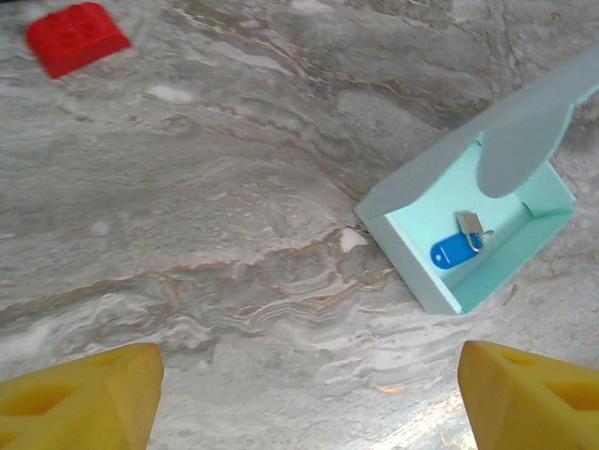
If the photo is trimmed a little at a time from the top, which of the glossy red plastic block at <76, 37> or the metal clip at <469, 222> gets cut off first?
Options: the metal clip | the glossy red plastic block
the glossy red plastic block
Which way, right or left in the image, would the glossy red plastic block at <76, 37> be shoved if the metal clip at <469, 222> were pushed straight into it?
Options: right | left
left
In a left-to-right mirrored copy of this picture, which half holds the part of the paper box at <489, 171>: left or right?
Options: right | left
left
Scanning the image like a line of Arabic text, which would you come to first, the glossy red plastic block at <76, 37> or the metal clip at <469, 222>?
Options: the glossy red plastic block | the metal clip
the metal clip
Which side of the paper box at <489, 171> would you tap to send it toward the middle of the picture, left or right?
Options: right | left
right
